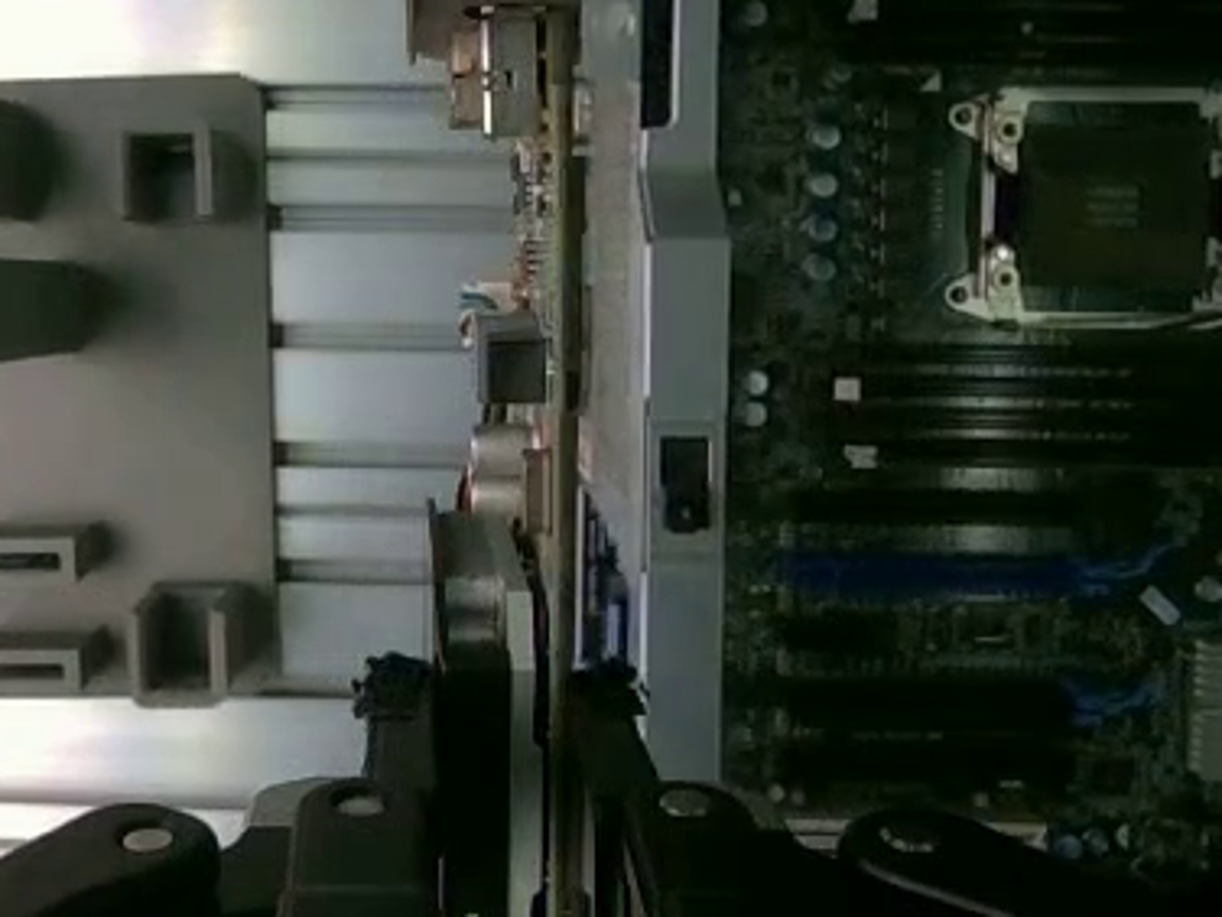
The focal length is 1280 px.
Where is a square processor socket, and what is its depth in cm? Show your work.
Location: (1113, 190)
Edge pixels: (1099, 327), (1103, 89)
Size in the image = sqrt((1103 - 1099)^2 + (327 - 89)^2) = 238 px
Real size ≈ 7.5 cm
Distance from the camera = focal length * real size / size in the image = 1280 * 7.5 / 238 = 40.3 cm
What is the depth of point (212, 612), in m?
0.396
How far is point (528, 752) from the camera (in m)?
0.145
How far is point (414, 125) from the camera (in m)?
0.427
